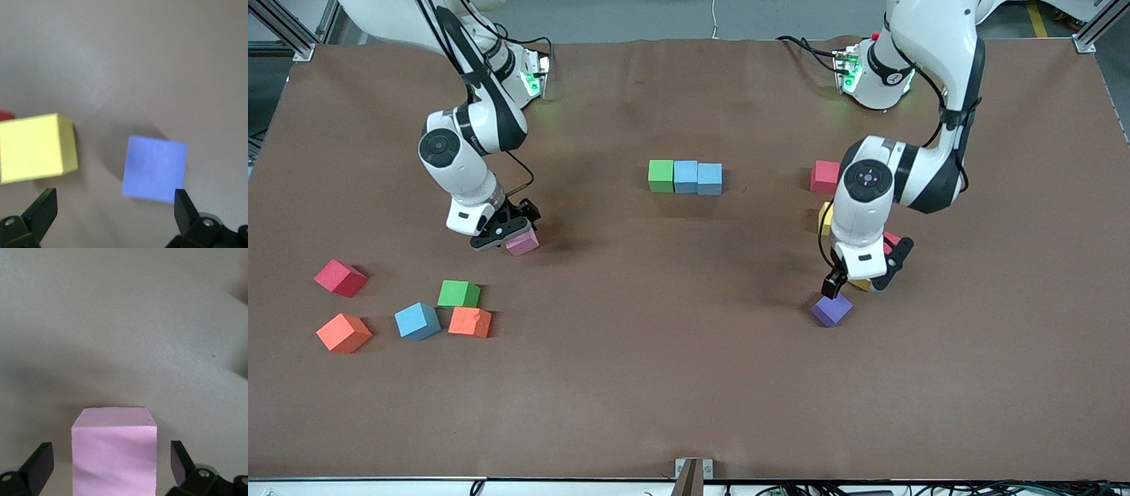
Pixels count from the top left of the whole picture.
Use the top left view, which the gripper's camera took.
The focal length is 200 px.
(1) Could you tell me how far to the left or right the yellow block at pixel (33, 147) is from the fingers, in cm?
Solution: left by 8.5 centimeters
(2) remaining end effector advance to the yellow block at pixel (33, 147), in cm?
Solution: 4.0 centimeters
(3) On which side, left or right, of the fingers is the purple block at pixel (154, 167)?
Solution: right
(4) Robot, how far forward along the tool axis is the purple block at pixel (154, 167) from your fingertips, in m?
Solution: 0.039 meters
